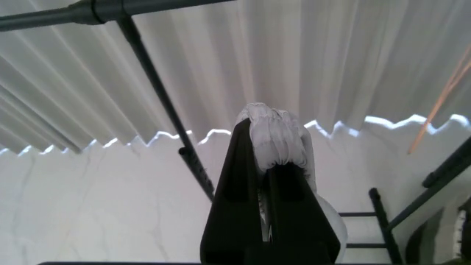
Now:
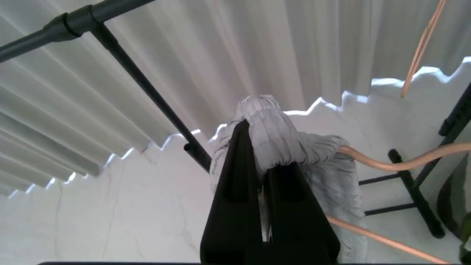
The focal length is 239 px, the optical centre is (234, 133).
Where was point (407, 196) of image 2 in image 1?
[379, 237]
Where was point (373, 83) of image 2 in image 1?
[366, 119]
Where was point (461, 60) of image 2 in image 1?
[449, 116]
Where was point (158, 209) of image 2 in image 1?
[132, 202]
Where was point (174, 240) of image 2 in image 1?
[142, 237]
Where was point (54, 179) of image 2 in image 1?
[29, 147]
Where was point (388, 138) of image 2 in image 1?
[372, 177]
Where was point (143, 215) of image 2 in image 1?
[115, 205]
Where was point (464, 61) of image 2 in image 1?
[452, 118]
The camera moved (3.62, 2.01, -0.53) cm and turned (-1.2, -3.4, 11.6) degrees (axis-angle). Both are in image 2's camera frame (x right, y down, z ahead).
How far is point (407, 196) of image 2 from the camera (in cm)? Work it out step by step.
Same point in image 1: (379, 237)
Lens distortion: small
Corrected for the turn = (379, 237) rotated by (1.2, 3.4, -11.6) degrees = (416, 202)
Disparity in x = 416 - 407 = 9 px, too small to triangulate
Depth by eye ≈ 106.5 cm
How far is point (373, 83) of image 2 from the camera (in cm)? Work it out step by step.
Same point in image 1: (366, 119)
Lens distortion: small
Corrected for the turn = (366, 119) rotated by (1.2, 3.4, -11.6) degrees = (379, 85)
Disparity in x = 379 - 373 = 6 px, too small to triangulate
Depth by eye ≈ 141.0 cm
